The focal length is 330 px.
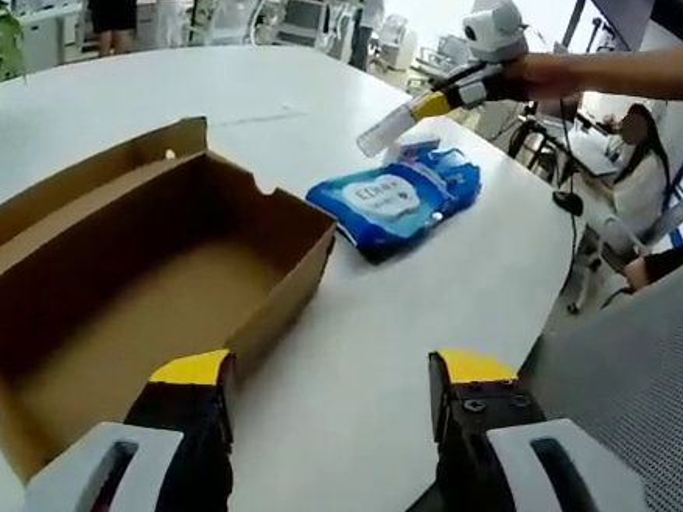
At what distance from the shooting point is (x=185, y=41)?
7.321ft

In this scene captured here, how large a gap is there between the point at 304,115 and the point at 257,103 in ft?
0.345

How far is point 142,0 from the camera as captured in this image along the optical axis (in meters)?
1.719

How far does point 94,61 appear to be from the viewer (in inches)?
25.02

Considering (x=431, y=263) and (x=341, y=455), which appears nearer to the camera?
(x=341, y=455)

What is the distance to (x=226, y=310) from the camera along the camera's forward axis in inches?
10.99

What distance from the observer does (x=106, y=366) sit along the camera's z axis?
0.674 ft

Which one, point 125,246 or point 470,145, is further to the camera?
point 470,145

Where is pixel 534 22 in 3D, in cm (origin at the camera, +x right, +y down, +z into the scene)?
(277.9, -314.0, 313.3)

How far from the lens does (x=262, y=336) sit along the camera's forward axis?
0.238 m

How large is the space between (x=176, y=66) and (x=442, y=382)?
926 mm

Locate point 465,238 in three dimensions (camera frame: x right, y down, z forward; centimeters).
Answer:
(17.8, -2.1, 44.8)

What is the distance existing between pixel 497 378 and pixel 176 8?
3037 mm

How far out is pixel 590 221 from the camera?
52.75 inches

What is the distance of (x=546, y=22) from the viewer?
302.9 cm

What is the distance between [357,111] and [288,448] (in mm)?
681

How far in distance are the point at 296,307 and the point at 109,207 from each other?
0.179 meters

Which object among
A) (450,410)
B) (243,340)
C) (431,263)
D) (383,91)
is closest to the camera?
(450,410)

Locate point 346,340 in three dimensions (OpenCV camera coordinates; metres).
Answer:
(0.004, 0.077, 0.294)

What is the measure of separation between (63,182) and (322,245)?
0.315m

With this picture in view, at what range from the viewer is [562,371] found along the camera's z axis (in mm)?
273

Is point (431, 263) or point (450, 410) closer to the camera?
point (450, 410)

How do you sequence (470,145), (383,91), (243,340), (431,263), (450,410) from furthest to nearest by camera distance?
1. (383,91)
2. (470,145)
3. (431,263)
4. (243,340)
5. (450,410)
